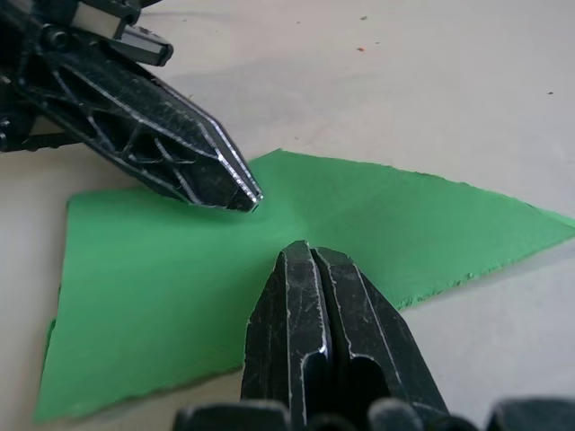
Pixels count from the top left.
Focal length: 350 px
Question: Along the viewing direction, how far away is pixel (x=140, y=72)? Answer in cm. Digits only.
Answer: 10.9

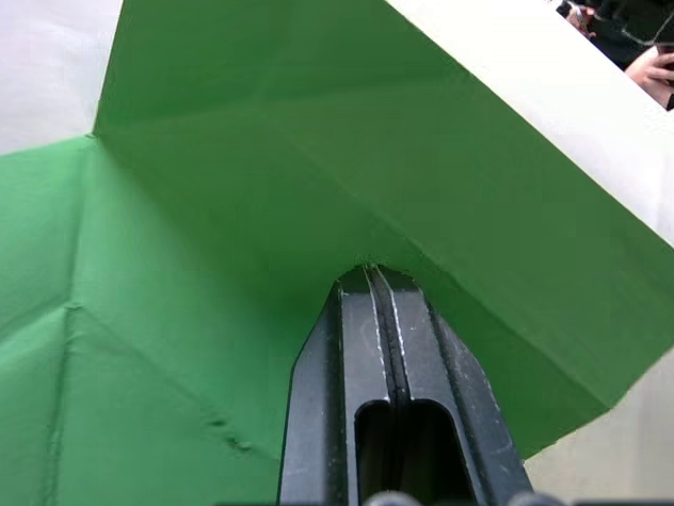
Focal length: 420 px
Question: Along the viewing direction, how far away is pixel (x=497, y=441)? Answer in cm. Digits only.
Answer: 5.7

